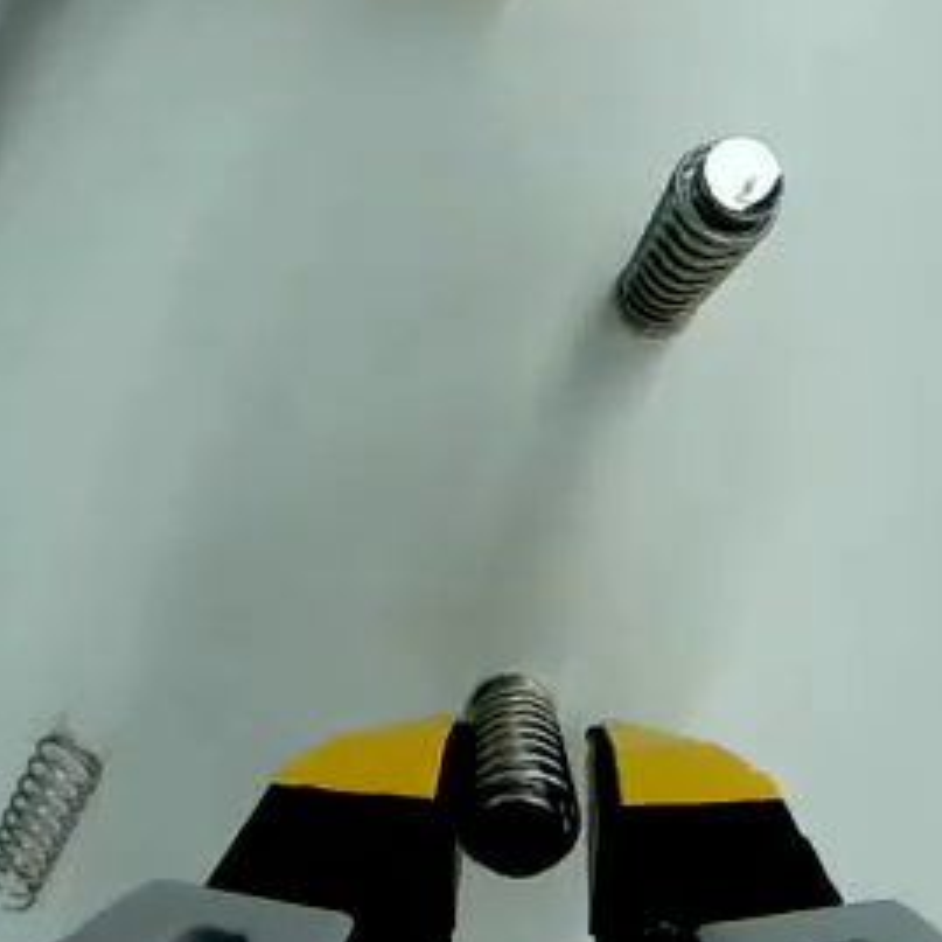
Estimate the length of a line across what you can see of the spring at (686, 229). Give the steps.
True span: about 1.4 cm
Opposite edges: (655, 214), (743, 257)
Span in pixels = sqrt((743 - 655)^2 + (257 - 214)^2) = 98 px
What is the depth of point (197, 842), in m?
0.130
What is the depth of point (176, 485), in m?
0.145
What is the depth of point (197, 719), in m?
0.135
